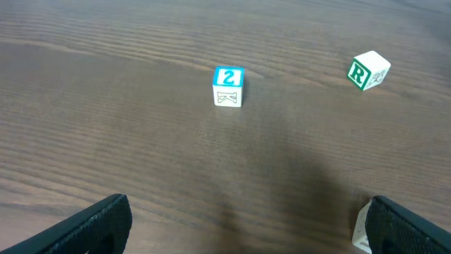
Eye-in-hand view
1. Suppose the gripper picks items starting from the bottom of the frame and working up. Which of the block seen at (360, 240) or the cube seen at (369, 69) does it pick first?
the block
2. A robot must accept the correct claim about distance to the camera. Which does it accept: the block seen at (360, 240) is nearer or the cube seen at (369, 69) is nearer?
the block is nearer
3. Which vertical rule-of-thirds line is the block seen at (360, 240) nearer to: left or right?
right
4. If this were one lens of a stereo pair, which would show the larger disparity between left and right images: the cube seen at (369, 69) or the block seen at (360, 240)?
the block
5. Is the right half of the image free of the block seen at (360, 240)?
no
